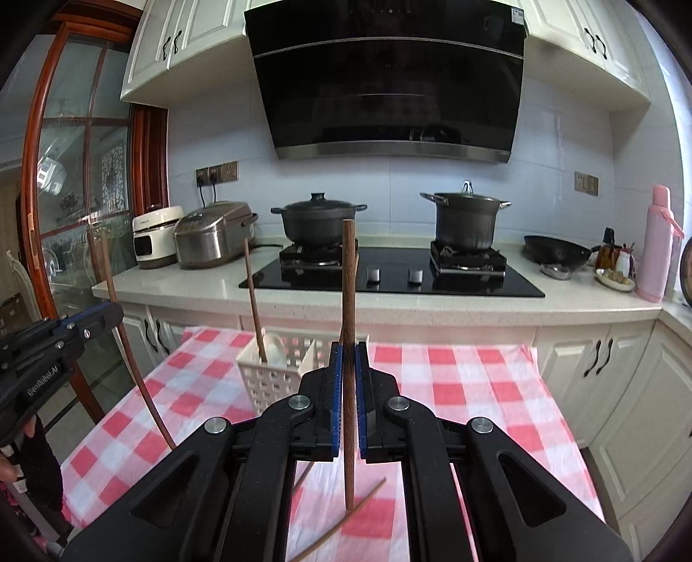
The distance from the camera to the white spoon @ (272, 347) is 13.9 inches.
Relative to the camera, the kitchen counter @ (389, 303) sits at a depth of 22.0 inches.
As the crow flies, the white spoon @ (272, 347) to the point at (306, 162) is 35.7 inches.
The depth of the white perforated utensil basket @ (276, 380) is 11.2 inches.
The point at (245, 110) lies at roughly 38.2 inches from the camera.
Of the point at (196, 295) and the point at (178, 193), the one nearer the lens is the point at (196, 295).
The distance from the camera to the point at (306, 162) is 40.6 inches.
The point at (505, 205) is at a depth of 27.0 inches.
